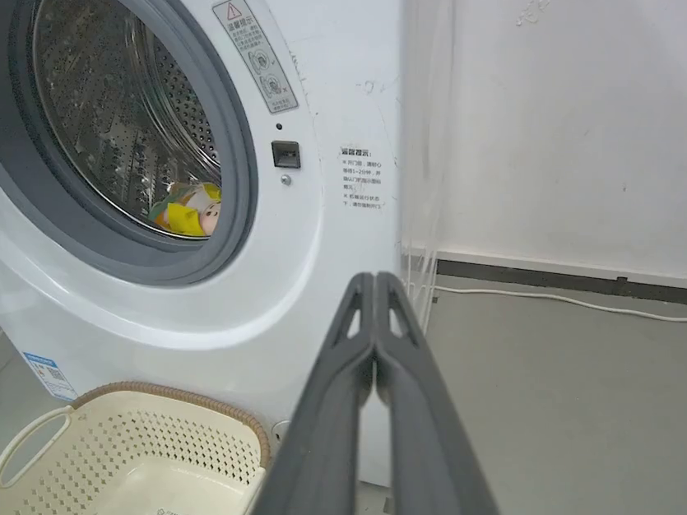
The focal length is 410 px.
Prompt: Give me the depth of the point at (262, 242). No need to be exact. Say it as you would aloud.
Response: forty-one centimetres

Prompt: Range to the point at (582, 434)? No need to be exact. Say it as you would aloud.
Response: sixty-one centimetres

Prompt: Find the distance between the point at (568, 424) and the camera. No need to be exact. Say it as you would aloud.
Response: sixty-two centimetres

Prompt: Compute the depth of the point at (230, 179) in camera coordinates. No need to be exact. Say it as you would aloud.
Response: thirty-eight centimetres

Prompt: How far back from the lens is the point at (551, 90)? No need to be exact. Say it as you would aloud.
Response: seventy-one centimetres

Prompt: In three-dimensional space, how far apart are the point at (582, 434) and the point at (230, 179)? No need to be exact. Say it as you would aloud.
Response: sixty-five centimetres

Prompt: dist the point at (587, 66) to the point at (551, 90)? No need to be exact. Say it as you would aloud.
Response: six centimetres

